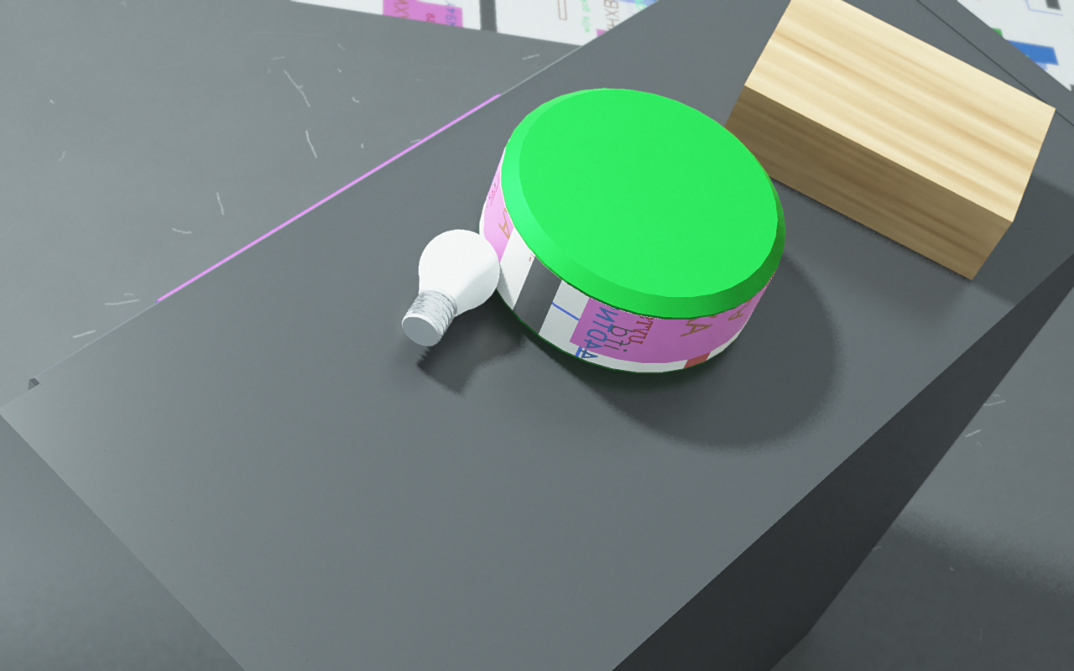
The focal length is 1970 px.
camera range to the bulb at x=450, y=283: 54.2 centimetres
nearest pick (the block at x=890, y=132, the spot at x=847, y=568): the block at x=890, y=132
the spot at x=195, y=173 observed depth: 100.1 centimetres
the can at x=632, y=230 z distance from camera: 54.9 centimetres
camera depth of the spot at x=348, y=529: 50.9 centimetres
